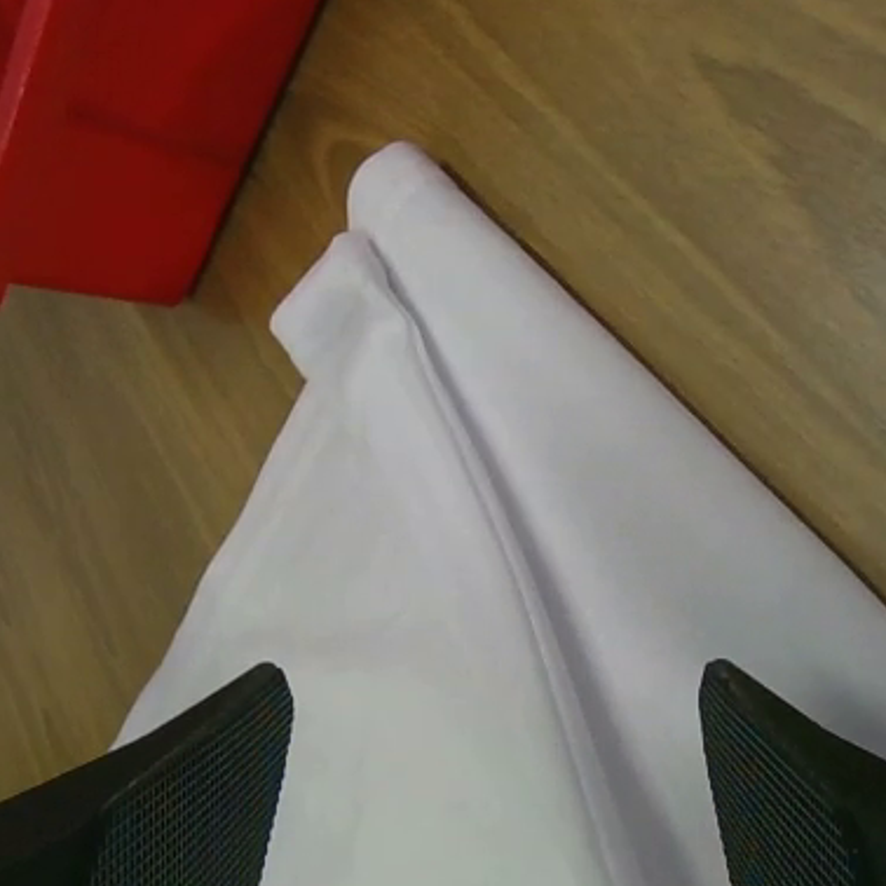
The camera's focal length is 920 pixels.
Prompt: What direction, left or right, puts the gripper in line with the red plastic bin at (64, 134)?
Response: left

